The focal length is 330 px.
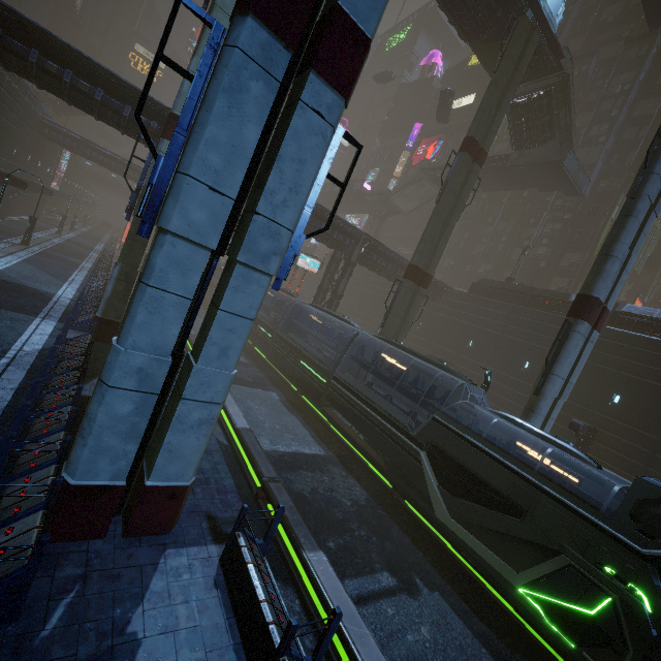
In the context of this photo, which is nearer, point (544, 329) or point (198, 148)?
point (198, 148)

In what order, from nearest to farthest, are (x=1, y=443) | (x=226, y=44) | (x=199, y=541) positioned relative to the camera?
(x=226, y=44)
(x=1, y=443)
(x=199, y=541)

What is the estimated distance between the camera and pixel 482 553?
10305 mm

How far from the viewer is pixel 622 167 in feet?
119

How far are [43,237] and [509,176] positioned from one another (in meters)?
50.7

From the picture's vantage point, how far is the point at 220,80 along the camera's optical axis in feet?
16.4

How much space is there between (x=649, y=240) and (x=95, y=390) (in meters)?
60.4

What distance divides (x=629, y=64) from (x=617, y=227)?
134 feet

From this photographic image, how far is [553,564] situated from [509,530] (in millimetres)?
1188

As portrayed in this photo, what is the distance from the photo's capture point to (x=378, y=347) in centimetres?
2283

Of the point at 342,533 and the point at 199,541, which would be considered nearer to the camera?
the point at 199,541

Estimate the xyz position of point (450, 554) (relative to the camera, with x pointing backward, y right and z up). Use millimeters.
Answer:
(-11867, 4320, -8029)

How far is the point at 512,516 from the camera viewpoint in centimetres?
987

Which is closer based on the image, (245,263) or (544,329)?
(245,263)

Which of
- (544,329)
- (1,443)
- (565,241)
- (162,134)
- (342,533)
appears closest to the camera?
(1,443)

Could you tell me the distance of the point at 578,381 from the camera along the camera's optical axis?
80.1 feet

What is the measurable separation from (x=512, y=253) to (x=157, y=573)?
1895 inches

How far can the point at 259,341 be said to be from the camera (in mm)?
26969

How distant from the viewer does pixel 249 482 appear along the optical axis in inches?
436

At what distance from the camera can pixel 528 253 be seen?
40.0 m

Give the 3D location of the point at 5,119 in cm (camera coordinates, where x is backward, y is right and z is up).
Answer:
(-2934, -2884, 1875)

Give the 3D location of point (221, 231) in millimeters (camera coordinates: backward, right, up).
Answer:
(-5559, -1833, 1659)

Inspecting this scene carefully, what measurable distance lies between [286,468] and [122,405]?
8.90 metres
